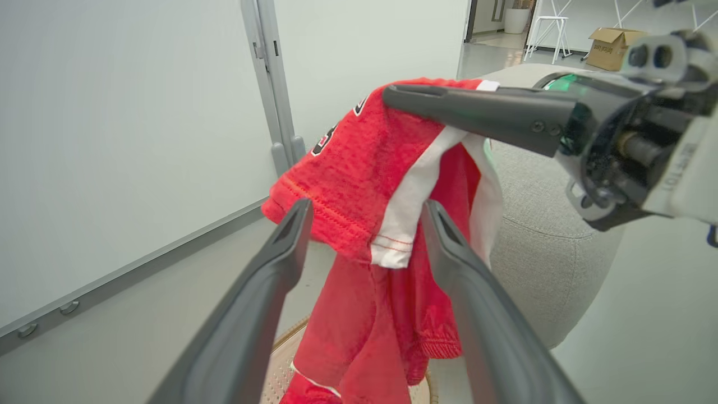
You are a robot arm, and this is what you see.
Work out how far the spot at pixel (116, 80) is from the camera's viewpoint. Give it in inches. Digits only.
19.7
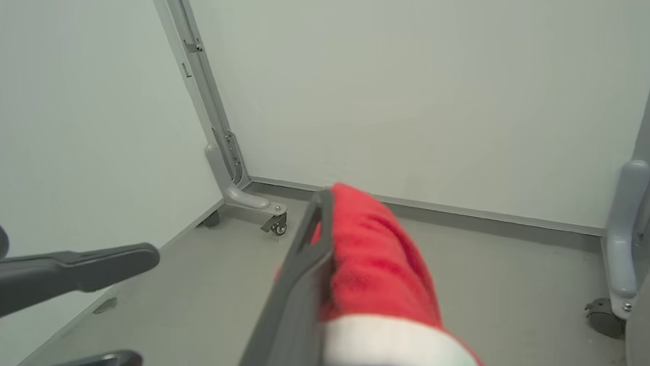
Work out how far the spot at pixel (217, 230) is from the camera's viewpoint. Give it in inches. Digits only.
41.2
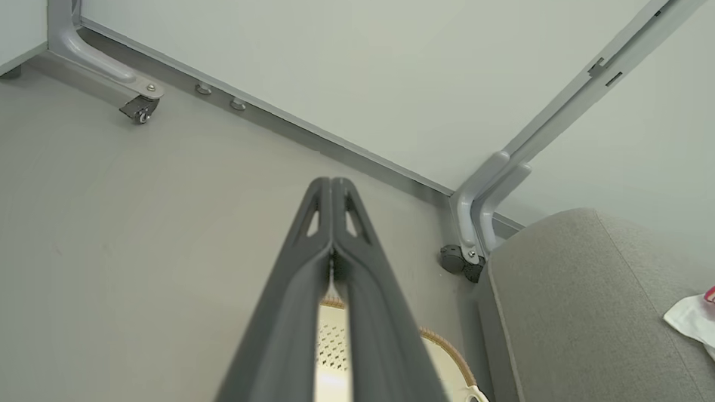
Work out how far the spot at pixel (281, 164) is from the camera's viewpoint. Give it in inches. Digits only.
32.0
